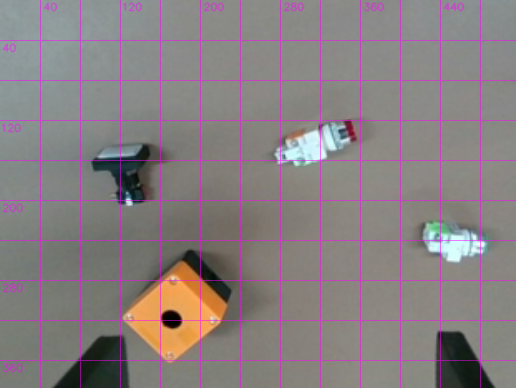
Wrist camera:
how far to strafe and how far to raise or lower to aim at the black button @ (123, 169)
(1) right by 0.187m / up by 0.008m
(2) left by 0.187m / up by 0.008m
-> 2
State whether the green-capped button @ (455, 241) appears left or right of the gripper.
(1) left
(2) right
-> 2
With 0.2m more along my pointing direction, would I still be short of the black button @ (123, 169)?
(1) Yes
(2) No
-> 1
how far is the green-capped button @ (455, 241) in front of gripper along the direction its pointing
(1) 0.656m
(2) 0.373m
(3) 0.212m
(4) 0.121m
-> 2
